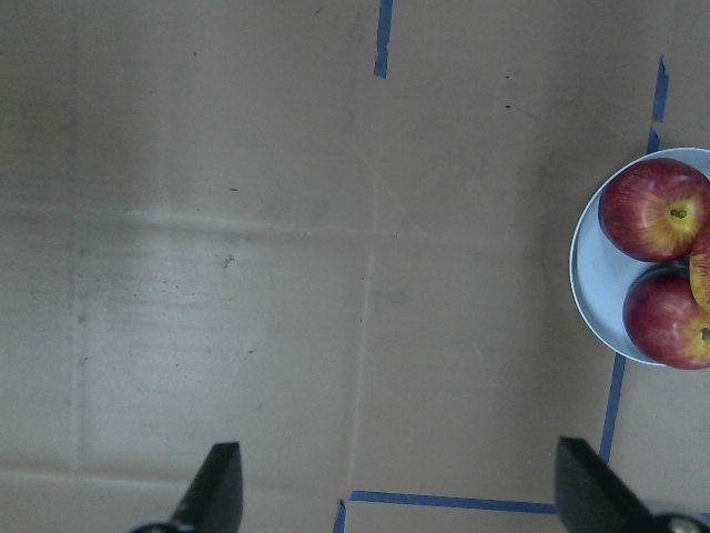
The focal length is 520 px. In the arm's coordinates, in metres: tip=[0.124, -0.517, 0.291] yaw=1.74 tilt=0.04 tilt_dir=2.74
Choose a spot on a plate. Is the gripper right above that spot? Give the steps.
Plate: at (587, 267)
Spot straight below the gripper: (367, 312)
Error right in the image ≈ 0.188 m
Error up in the image ≈ 0.035 m
Image right, in the arm's axes = (cos(yaw), sin(yaw)) = (cos(1.74), sin(1.74)) = (-0.168, 0.986)
Image up, in the arm's axes = (-sin(yaw), cos(yaw)) = (-0.986, -0.168)
Move = error right × image right + error up × image up = 0.188 × (-0.168, 0.986) + 0.035 × (-0.986, -0.168) = (-0.066, 0.179) m
New position = tip + move = (0.124, -0.517) + (-0.066, 0.179) = (0.058, -0.338) m
Length of the move = √((-0.066)² + 0.179²) = 0.191 m
Lined up (within 0.02 m)? 0.191 ≥ 0.02, so no
